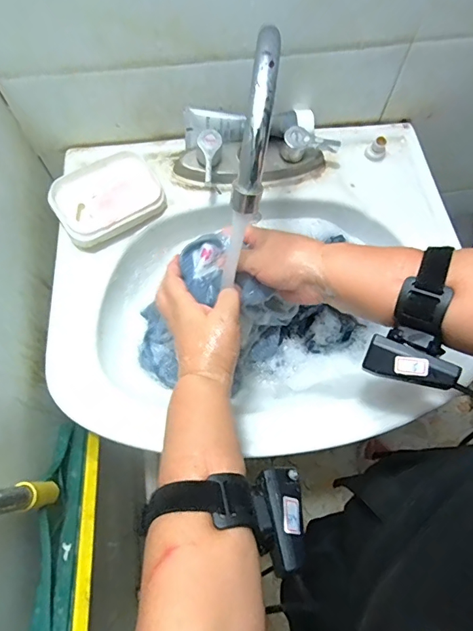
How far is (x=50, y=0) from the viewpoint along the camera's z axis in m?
0.369

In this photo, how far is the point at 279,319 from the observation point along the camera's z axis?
1.615 feet

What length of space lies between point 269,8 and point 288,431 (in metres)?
0.408

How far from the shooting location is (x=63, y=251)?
1.608 feet

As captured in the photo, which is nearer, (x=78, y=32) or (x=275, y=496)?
(x=275, y=496)

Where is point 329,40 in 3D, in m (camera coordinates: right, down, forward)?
(0.095, -0.280, 0.447)

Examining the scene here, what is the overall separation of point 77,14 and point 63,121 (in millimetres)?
136

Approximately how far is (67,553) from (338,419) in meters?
0.291

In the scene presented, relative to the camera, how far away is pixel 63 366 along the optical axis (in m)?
0.465

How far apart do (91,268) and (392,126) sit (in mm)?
419

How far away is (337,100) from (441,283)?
312 millimetres

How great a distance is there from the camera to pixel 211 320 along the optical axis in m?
0.363

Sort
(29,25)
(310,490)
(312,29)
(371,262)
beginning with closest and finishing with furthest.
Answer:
(371,262) → (29,25) → (312,29) → (310,490)

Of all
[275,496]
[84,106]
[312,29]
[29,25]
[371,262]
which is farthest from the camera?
[84,106]

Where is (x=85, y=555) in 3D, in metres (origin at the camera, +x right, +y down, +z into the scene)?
(-0.141, 0.224, 0.409)

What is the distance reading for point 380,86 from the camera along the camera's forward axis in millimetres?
519

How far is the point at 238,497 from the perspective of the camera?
0.284 metres

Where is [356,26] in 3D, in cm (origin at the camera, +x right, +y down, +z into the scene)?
(11.9, -28.8, 43.6)

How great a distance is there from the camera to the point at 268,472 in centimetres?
32.4

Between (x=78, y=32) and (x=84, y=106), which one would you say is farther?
(x=84, y=106)

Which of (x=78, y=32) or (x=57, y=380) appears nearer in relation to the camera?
(x=78, y=32)

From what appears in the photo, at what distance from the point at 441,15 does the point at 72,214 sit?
43.5 centimetres

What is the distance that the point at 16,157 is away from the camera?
1.582 ft
